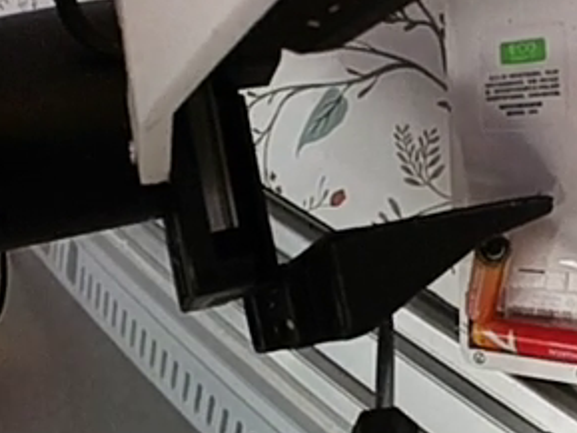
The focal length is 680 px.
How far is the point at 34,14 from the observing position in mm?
146

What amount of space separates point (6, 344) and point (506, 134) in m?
0.49

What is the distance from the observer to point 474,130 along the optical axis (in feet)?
0.66

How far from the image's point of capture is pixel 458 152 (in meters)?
0.21

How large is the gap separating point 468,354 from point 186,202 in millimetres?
120

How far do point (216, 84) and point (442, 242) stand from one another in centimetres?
6.0

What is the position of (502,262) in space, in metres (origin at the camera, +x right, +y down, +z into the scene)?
(0.065, 0.013, 0.200)

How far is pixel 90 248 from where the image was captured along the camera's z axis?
1.361 feet

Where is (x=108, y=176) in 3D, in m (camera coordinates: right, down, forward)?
(-0.039, -0.009, 0.145)

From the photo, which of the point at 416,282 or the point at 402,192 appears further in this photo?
the point at 402,192

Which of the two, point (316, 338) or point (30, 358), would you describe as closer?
point (316, 338)

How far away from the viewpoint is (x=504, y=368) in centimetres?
20.0

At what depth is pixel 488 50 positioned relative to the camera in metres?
0.20

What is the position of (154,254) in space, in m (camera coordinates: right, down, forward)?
(-0.072, 0.019, 0.363)

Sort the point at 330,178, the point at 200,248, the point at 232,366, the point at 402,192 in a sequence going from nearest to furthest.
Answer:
the point at 200,248 → the point at 402,192 → the point at 330,178 → the point at 232,366

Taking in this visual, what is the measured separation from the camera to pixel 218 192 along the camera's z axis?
0.14 m

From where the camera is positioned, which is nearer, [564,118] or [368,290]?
[368,290]

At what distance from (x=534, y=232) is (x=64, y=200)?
0.425 feet

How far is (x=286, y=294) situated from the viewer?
0.503 feet

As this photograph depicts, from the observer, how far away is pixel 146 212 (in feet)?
0.51

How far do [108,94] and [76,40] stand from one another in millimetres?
14

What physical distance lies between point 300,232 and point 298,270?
0.13m

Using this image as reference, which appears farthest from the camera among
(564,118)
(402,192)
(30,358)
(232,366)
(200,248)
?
(30,358)
